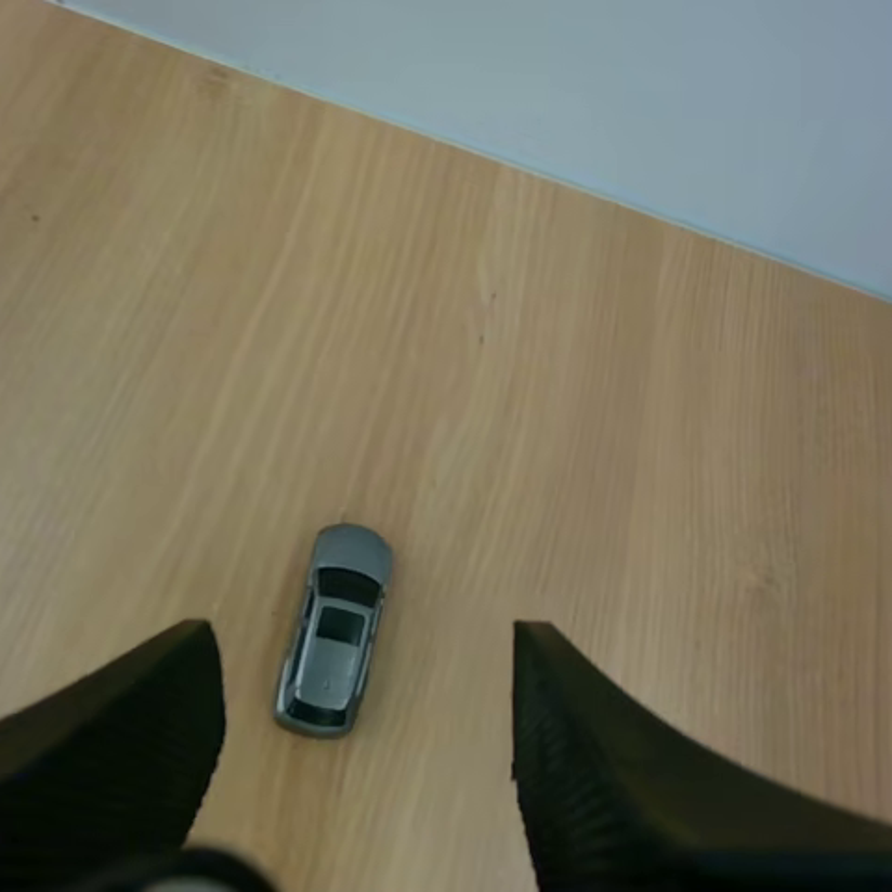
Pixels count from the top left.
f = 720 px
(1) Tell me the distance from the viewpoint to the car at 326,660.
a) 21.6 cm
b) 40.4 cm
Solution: a
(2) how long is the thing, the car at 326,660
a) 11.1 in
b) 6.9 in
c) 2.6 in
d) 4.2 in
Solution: c
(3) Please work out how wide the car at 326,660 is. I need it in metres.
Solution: 0.024 m
